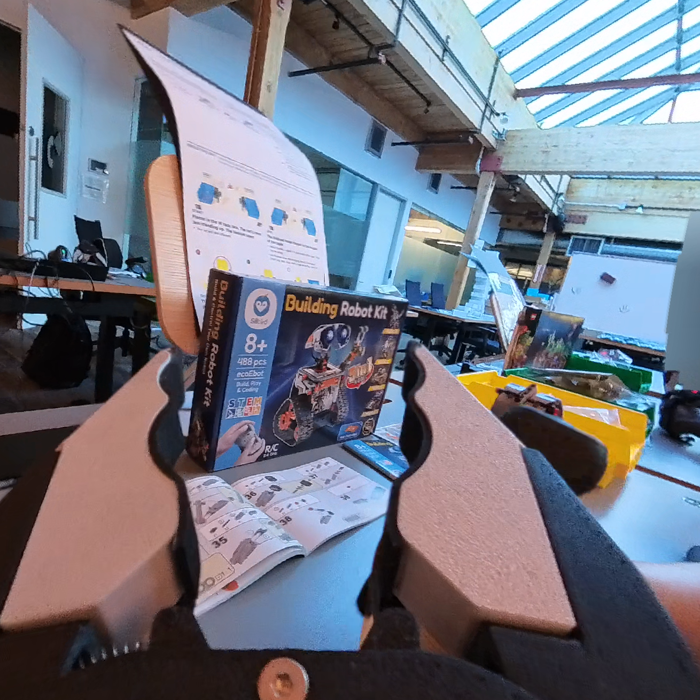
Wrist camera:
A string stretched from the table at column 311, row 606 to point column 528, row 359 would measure 50 inches.
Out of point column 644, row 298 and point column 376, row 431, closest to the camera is point column 376, row 431.
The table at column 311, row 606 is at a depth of 12 inches.
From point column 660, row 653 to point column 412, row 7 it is 212 inches.
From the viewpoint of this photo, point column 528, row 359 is 57 inches away.
